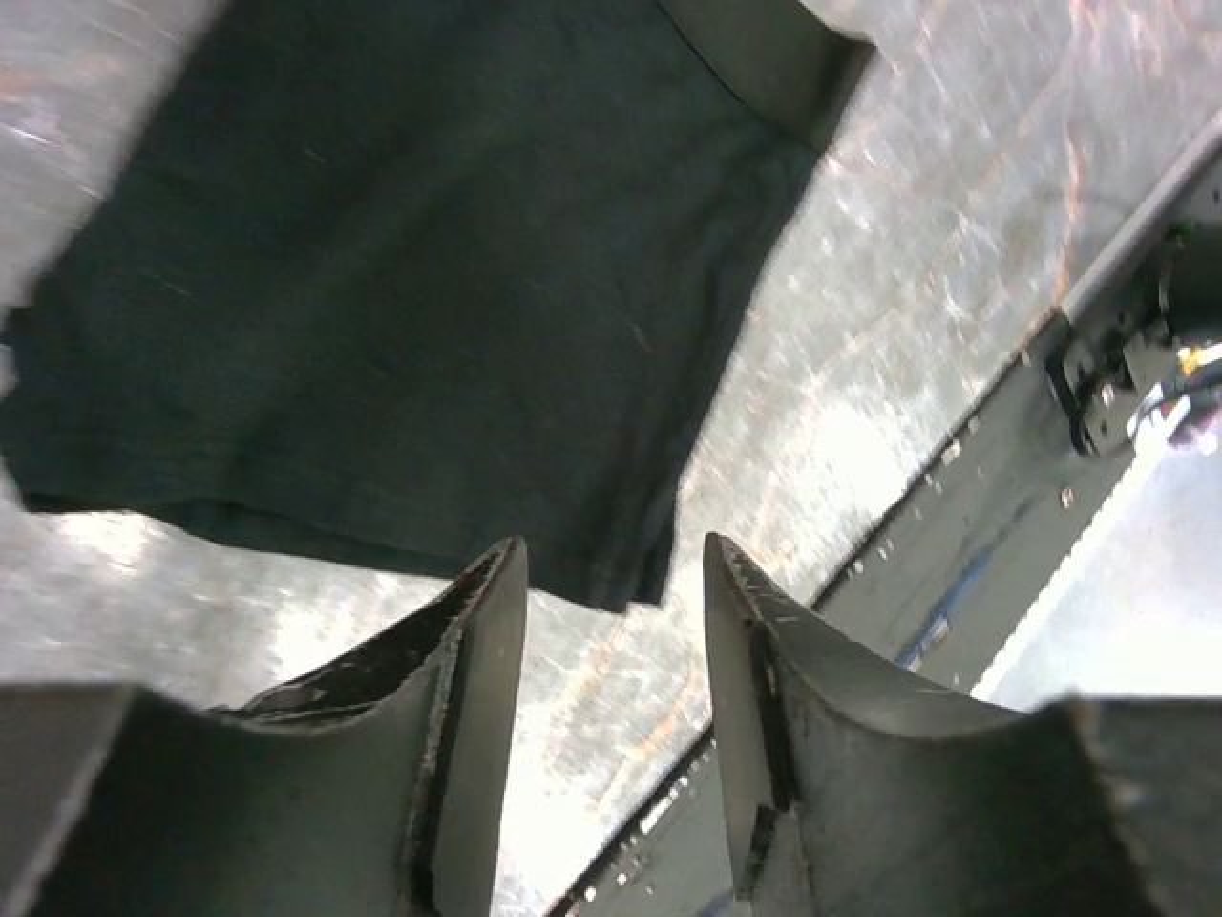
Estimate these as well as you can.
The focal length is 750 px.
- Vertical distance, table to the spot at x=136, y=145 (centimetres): 0
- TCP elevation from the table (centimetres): 10
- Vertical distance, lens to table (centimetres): 23
